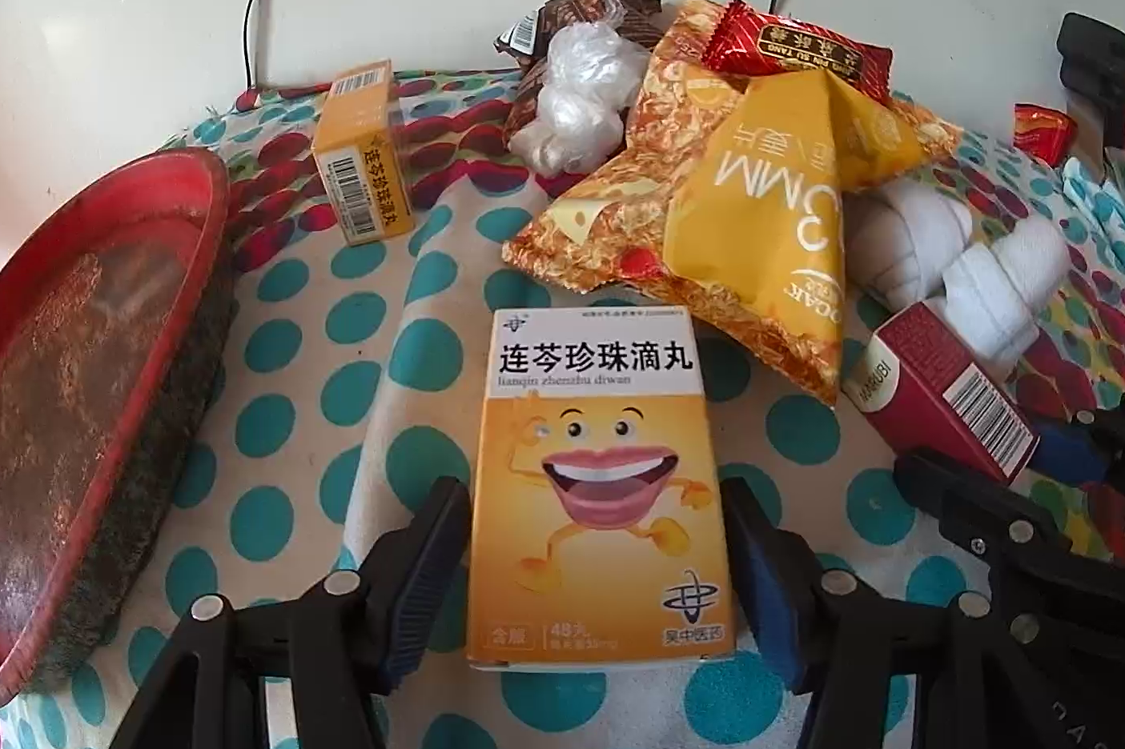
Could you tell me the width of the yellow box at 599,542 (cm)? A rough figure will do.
5 centimetres.
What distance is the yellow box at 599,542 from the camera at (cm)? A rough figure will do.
9 centimetres.
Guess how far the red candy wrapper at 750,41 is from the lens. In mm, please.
133 millimetres.
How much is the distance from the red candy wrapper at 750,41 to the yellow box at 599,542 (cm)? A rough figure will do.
16 centimetres.
